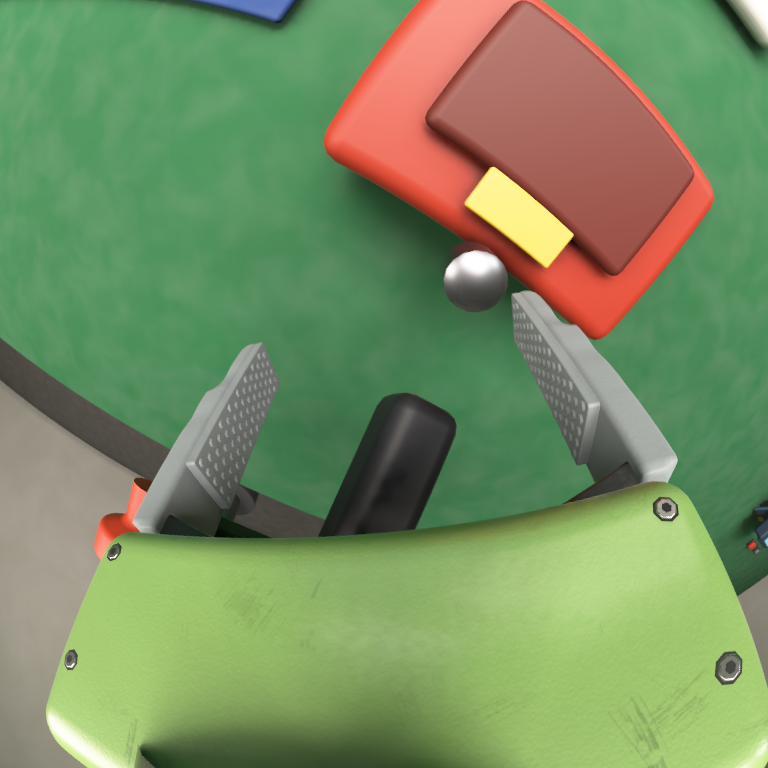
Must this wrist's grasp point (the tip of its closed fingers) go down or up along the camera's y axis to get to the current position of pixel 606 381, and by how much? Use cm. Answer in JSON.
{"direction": "down", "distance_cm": 1.7}

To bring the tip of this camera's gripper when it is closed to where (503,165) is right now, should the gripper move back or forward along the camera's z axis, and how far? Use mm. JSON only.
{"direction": "back", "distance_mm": 21}

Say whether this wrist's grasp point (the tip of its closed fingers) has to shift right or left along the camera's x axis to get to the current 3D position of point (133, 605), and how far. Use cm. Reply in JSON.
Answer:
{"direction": "left", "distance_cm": 4.3}

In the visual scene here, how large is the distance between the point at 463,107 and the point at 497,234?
6.1cm

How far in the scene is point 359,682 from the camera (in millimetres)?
31

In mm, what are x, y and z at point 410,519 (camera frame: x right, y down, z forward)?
(10, 50, 126)

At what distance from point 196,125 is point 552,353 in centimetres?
27.3

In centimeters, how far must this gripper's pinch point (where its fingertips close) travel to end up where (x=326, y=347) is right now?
16.0

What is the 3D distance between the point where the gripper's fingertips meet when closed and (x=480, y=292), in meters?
0.048

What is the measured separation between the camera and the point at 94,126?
0.573 feet

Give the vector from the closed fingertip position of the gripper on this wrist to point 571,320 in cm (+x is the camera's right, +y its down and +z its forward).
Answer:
(10.3, -1.7, 3.5)

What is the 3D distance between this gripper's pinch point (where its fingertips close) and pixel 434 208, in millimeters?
65

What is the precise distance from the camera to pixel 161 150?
19.7cm

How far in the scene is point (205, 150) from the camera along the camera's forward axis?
7.91 inches

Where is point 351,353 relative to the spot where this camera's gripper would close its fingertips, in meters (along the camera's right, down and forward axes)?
(-0.029, -0.007, 0.154)

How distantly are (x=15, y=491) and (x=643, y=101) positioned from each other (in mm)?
2315

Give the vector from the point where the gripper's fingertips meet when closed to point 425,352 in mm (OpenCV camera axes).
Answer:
(33, -8, 150)

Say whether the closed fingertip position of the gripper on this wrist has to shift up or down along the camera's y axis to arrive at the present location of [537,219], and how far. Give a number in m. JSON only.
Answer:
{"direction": "up", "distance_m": 0.054}

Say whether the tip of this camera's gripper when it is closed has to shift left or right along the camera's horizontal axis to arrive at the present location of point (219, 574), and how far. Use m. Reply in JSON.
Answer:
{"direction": "left", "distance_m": 0.026}

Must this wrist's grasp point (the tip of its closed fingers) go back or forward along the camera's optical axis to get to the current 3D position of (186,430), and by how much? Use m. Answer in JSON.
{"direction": "back", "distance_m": 0.042}
